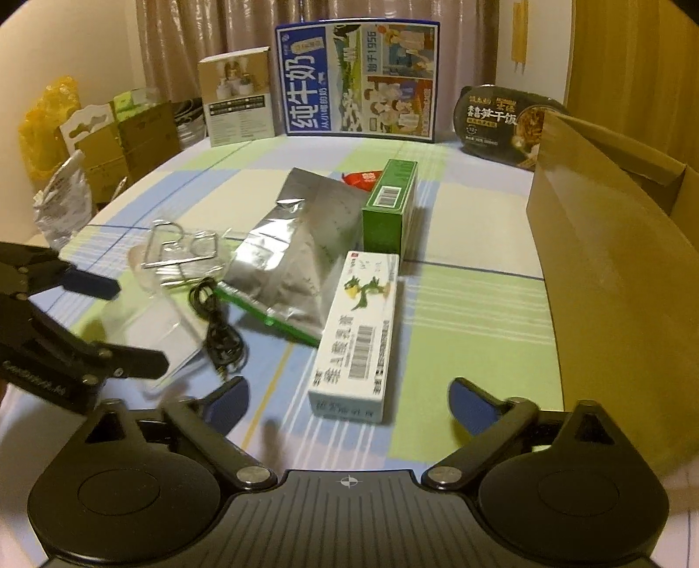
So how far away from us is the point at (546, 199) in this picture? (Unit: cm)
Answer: about 26 cm
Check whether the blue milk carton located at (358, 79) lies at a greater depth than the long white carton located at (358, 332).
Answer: yes
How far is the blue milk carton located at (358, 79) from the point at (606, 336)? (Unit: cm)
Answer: about 53 cm
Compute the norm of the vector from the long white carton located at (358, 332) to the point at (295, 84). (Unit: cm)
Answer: about 51 cm
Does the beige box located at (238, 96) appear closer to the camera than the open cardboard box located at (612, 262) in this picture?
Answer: no
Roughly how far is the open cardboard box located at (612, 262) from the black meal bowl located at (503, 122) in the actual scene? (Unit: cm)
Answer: about 41 cm
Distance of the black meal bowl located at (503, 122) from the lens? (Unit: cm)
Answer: about 42 cm
